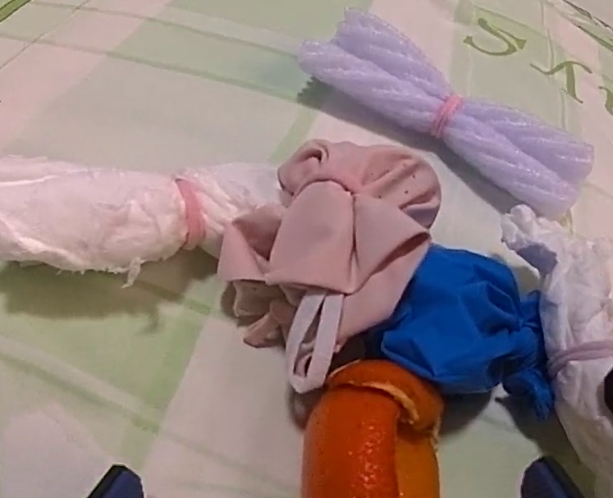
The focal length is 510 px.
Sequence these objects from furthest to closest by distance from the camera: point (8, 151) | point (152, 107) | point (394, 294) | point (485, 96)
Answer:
1. point (485, 96)
2. point (152, 107)
3. point (8, 151)
4. point (394, 294)

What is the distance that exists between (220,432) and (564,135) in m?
0.208

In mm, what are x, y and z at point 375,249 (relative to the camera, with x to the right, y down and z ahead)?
(19, 0, 141)

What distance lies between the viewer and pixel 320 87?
258 millimetres

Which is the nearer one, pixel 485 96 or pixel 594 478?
pixel 594 478

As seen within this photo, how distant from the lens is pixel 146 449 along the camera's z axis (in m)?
0.132

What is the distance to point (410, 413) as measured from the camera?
12.1 cm

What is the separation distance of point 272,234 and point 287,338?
1.25 inches

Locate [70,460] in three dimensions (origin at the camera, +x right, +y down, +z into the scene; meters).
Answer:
(-0.069, 0.058, 0.125)

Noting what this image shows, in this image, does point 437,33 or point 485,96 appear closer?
point 485,96

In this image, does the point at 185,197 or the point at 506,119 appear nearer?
the point at 185,197

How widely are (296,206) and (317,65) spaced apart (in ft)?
0.378

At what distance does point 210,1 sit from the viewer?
30.0 centimetres

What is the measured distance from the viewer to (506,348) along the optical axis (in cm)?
13.9

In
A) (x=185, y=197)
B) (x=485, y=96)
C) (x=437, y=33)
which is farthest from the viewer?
(x=437, y=33)

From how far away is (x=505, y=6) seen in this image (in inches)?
15.06

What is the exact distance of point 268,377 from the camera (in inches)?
6.07

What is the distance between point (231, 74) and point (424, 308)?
175mm

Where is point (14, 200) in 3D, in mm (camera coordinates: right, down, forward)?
(-87, -18, 134)

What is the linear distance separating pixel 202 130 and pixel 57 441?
0.146m

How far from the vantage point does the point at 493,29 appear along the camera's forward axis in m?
0.349

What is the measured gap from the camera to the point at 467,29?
339 mm

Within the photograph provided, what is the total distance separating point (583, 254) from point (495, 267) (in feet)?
0.111
